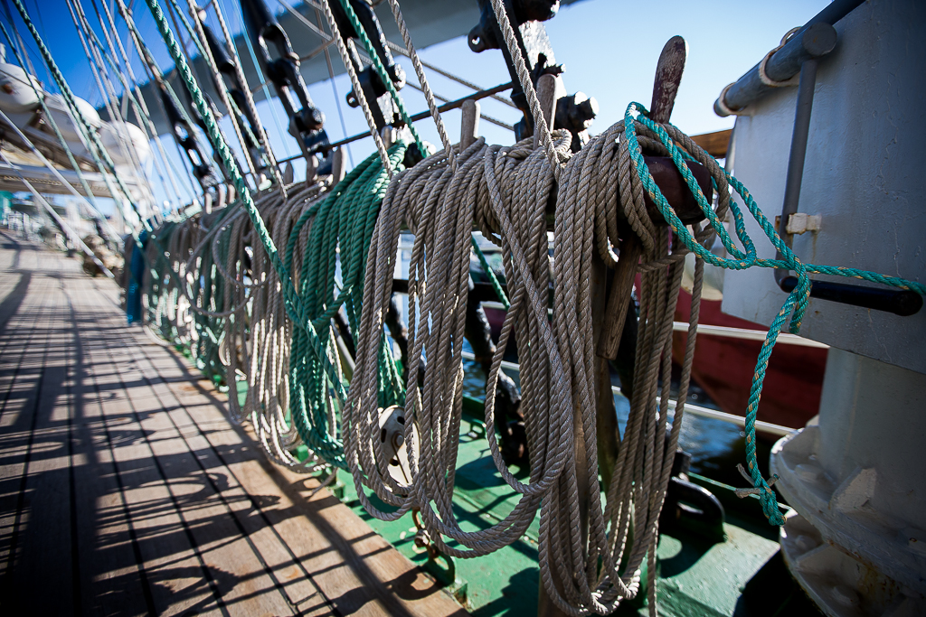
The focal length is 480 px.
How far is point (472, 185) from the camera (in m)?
0.706
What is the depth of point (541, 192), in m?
0.646
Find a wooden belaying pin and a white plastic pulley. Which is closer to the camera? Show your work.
Wooden belaying pin: pixel (631, 241), depth ≈ 67.3 cm
White plastic pulley: pixel (394, 445), depth ≈ 79.3 cm
Compare the depths: 67.3 < 79.3
Answer: wooden belaying pin
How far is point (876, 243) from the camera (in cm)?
70.9
